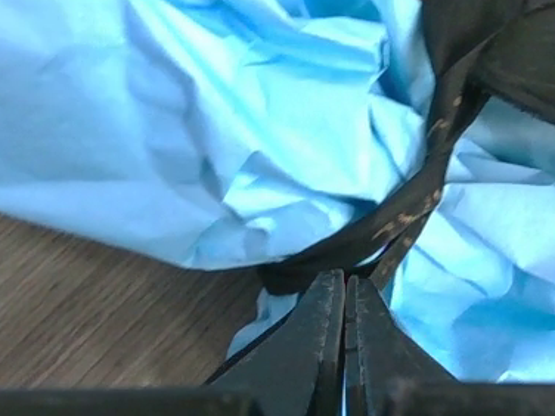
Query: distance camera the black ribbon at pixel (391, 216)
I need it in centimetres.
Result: It's roughly 13.6cm from the lens.
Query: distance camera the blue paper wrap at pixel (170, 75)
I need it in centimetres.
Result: It's roughly 12.5cm from the lens.
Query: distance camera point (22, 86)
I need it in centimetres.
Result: It's roughly 12.4cm from the lens.
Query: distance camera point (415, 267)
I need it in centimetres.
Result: It's roughly 15.1cm from the lens.
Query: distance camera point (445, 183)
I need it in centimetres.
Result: It's roughly 14.5cm from the lens.
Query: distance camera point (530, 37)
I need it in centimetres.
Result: It's roughly 14.1cm from the lens.
